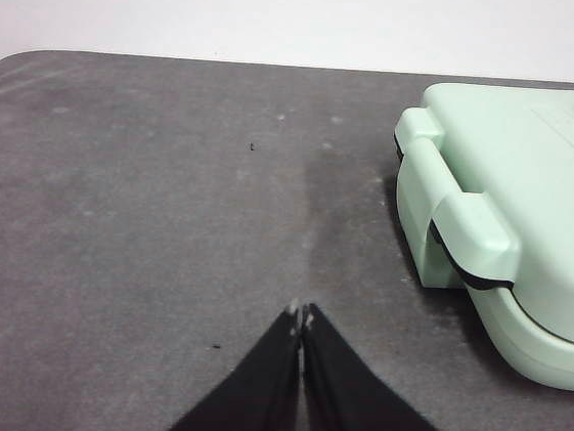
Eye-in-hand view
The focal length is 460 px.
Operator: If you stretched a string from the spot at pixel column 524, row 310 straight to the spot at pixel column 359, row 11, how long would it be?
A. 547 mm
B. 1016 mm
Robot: A
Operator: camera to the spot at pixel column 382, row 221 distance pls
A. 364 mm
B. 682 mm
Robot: A
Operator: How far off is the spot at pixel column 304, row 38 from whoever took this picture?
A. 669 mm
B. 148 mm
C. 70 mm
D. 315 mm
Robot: A
